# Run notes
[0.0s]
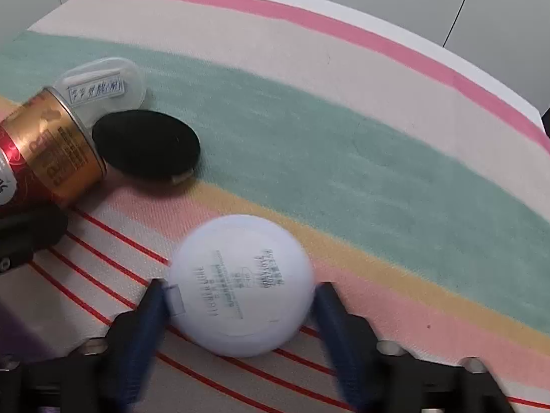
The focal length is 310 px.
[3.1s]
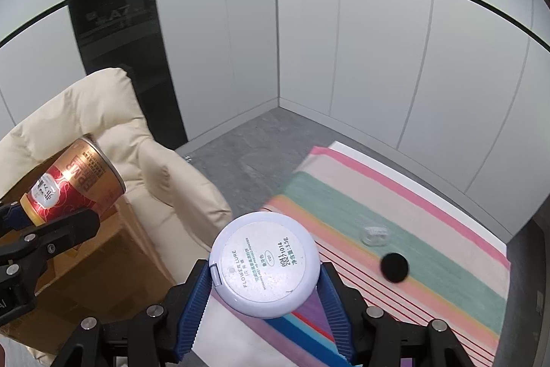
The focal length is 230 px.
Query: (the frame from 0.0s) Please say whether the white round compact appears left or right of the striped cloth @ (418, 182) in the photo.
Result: Left
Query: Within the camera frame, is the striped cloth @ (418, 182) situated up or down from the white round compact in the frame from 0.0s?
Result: Up
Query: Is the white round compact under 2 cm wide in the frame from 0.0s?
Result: No
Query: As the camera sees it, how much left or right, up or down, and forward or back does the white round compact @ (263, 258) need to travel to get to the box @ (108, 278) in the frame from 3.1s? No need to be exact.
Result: Left 18 cm, down 6 cm, forward 11 cm
